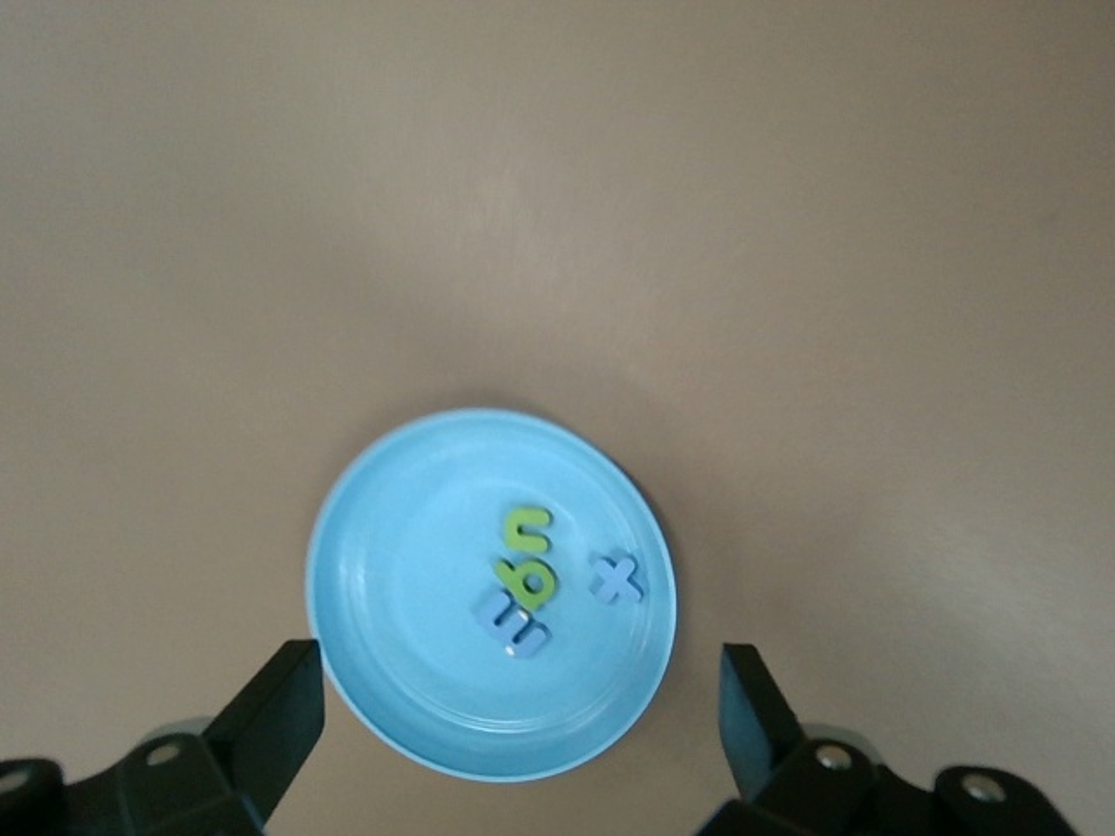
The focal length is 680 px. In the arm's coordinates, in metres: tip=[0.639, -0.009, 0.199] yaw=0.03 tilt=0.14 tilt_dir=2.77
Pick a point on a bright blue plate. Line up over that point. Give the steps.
Bright blue plate: at (490, 688)
Spot straight below the gripper: (593, 528)
Gap right in the image ≈ -0.060 m
Gap up in the image ≈ -0.091 m
Image right, in the arm's axes = (cos(yaw), sin(yaw)) = (cos(0.03), sin(0.03)) = (1.000, 0.030)
Image up, in the arm's axes = (-sin(yaw), cos(yaw)) = (-0.030, 1.000)
Move = gap right * image right + gap up * image up = -0.060 * (1.000, 0.030) + (-0.091) * (-0.030, 1.000) = (-0.057, -0.093) m
Target = tip + move = (0.639, -0.009) + (-0.057, -0.093) = (0.582, -0.102) m
Length of the move = sqrt((-0.057)^2 + (-0.093)^2) = 0.109 m
Lined up already (within 0.02 m)? 0.109 >= 0.02, so no
